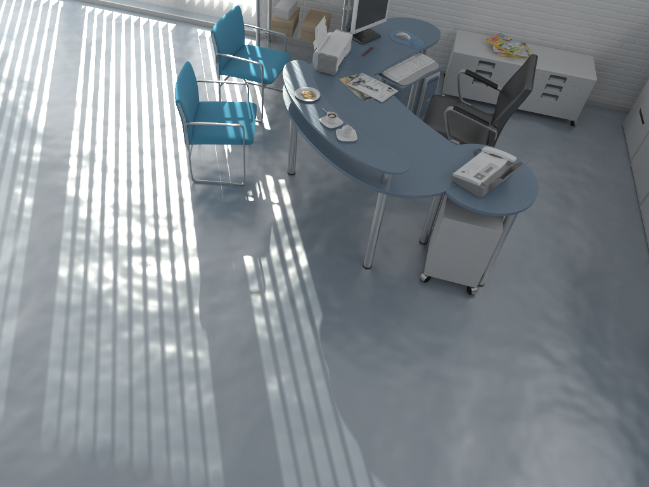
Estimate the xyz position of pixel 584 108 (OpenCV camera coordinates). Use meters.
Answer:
(2.48, -1.29, 5.35)

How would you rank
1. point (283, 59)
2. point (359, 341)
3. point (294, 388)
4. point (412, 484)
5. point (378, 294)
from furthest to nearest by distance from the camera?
point (283, 59) > point (378, 294) > point (359, 341) > point (294, 388) > point (412, 484)

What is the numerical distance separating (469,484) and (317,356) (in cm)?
106

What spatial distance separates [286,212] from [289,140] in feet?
1.73

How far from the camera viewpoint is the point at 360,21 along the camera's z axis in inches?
163

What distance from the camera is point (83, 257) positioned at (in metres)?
3.64

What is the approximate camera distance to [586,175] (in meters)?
4.66

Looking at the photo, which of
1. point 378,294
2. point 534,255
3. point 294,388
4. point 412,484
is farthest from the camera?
point 534,255

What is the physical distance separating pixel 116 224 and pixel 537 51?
12.7 feet

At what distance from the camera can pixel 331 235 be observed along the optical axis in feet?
13.0

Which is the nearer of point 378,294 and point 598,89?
point 378,294

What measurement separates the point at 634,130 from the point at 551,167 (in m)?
0.91

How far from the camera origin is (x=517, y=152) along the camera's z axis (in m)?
4.79

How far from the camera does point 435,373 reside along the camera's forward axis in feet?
10.8

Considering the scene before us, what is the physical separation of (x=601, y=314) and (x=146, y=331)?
289 centimetres

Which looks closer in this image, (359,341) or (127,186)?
(359,341)

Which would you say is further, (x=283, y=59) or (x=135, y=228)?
(x=283, y=59)

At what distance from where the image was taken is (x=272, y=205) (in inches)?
162

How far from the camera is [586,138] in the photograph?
502 centimetres

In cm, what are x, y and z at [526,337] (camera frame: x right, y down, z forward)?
(126, 59, 352)

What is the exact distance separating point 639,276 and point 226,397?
295cm

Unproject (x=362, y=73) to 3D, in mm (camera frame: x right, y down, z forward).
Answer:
(272, -1209, 3992)

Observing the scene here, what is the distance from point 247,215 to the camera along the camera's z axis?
4.02 m
